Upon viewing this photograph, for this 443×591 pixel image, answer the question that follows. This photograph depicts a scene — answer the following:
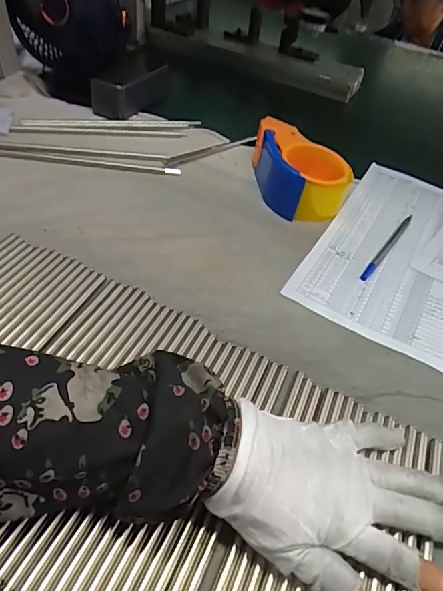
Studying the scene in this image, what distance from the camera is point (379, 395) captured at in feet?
1.138

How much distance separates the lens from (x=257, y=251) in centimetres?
46.0

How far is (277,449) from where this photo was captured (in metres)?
0.253

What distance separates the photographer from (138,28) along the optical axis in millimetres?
812

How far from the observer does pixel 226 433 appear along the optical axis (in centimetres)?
23.9

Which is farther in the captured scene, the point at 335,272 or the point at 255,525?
the point at 335,272

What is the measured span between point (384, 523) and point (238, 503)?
95mm

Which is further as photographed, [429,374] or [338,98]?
[338,98]

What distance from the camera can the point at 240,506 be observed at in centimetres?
23.8

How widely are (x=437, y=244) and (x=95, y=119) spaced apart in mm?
485

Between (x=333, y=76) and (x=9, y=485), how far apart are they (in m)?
0.829

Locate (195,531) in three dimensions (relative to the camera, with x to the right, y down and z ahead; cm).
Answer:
(-1.5, 14.0, 25.7)

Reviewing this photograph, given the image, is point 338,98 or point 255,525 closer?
point 255,525

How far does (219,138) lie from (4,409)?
0.518 metres

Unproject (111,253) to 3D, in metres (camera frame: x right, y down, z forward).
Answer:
(-0.109, -0.041, 0.429)

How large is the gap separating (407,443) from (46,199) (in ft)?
1.401

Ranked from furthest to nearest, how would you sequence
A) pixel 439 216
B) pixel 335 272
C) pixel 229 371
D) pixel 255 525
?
pixel 439 216, pixel 335 272, pixel 229 371, pixel 255 525

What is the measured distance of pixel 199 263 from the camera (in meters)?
0.442

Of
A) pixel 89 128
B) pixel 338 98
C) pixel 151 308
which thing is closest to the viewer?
pixel 151 308

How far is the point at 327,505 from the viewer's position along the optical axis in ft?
0.804

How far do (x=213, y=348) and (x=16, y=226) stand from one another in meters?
0.246

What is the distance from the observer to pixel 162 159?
0.555 metres

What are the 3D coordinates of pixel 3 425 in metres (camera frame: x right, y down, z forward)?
(-0.102, 0.061, 0.203)
